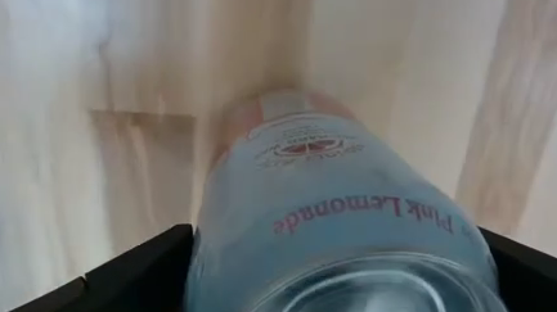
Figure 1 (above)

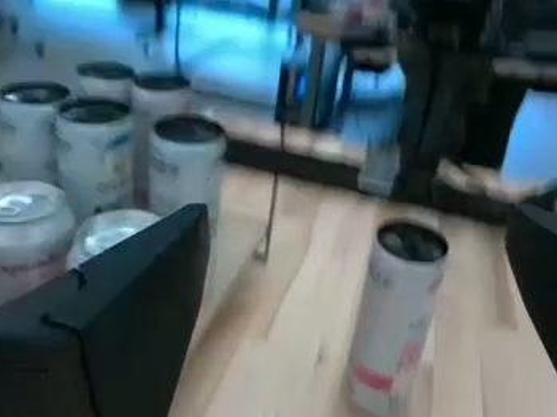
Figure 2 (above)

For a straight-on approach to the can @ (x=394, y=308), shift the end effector 50 mm right and 188 mm down.
